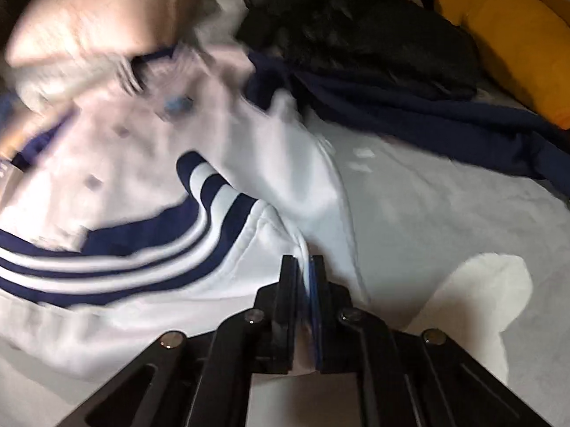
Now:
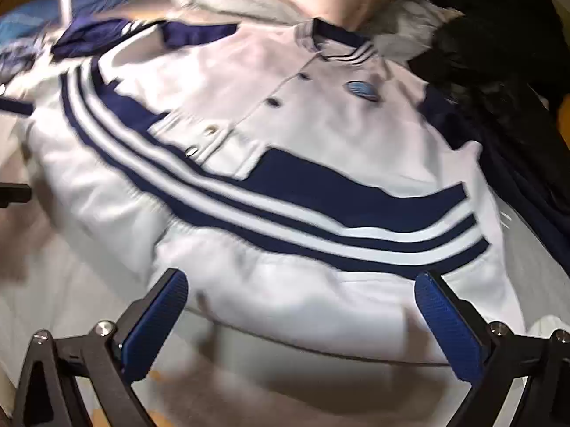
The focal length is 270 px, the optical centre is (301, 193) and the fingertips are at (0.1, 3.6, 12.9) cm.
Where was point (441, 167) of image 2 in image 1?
[255, 146]
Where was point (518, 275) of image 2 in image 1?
[387, 229]
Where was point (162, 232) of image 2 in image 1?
[58, 327]
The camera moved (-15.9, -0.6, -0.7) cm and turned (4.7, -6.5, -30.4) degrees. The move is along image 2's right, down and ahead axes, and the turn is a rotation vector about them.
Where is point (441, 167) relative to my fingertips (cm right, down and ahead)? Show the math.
Same point in image 1: (255, 146)
Lens distortion: too large to triangulate
Estimated depth ≈ 27.4 cm
Right of the camera ≈ 15.8 cm
Down from the camera ≈ -2.9 cm
Offset = (right, down, depth) - fingertips = (15.8, -2.9, 27.4) - (0.1, 3.6, 12.9) = (15.7, -6.5, 14.5) cm
Would closing now pinch that exact spot? no
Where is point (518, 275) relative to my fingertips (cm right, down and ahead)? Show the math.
Same point in image 1: (387, 229)
Lens distortion: too large to triangulate
Estimated depth ≈ 19.3 cm
Right of the camera ≈ 21.5 cm
Down from the camera ≈ 8.2 cm
Offset = (right, down, depth) - fingertips = (21.5, 8.2, 19.3) - (0.1, 3.6, 12.9) = (21.4, 4.6, 6.4) cm
Would closing now pinch that exact spot? no
